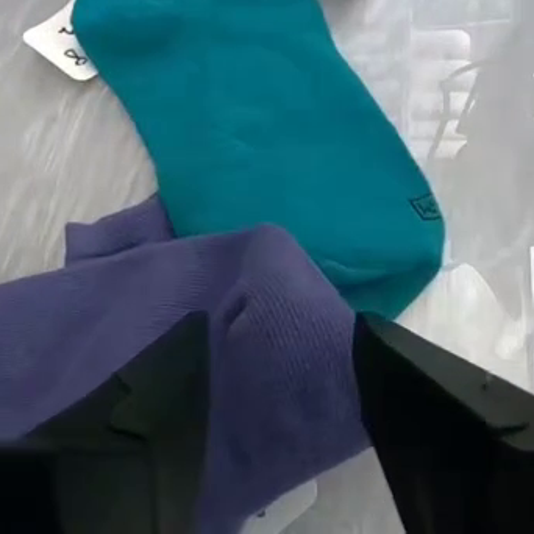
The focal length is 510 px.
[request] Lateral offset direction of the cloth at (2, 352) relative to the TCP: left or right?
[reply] Left.
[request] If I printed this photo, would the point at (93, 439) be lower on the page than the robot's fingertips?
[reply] Yes.
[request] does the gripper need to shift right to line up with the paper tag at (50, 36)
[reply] No.
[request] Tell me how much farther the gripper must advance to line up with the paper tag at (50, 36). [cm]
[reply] 12.3 cm.
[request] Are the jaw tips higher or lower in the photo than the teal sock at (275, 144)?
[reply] Lower.
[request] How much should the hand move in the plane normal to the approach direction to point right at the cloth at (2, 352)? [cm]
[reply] Left: 7.8 cm / down: 2.3 cm.
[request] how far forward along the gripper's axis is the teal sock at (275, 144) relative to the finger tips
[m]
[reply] 0.071 m.
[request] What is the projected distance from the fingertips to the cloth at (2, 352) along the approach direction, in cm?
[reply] 3.1 cm.
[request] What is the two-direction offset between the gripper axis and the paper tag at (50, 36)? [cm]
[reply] Left: 8.4 cm / up: 6.6 cm.
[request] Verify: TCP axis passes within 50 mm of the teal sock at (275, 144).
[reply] Yes.
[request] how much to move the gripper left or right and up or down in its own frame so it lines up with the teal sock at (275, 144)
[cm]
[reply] Right: 0.3 cm / up: 3.1 cm.
